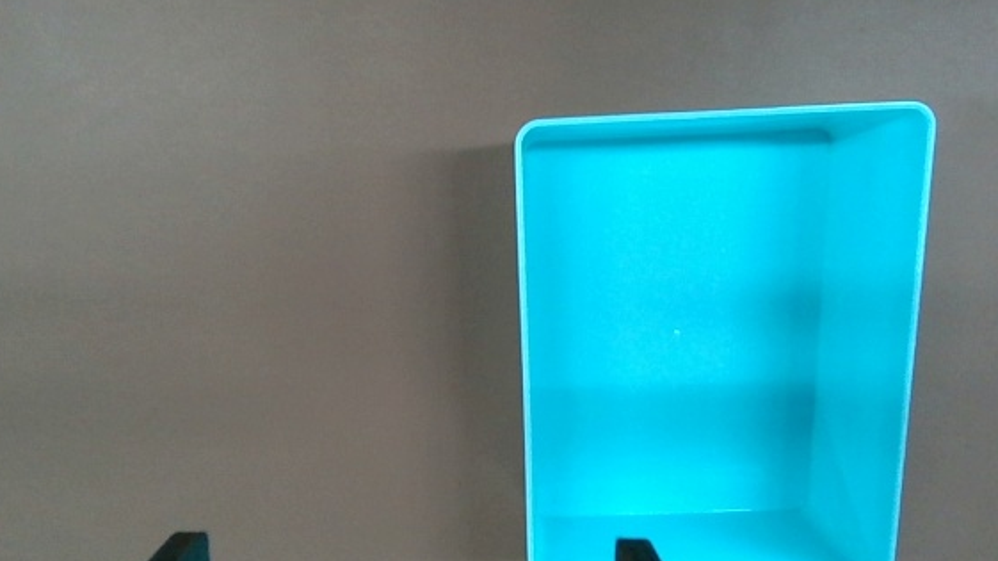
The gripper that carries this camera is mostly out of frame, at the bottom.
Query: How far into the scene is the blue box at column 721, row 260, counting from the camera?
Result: about 508 millimeters
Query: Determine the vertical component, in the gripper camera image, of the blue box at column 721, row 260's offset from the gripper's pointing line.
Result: 48 millimeters up
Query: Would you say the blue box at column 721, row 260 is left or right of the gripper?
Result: right
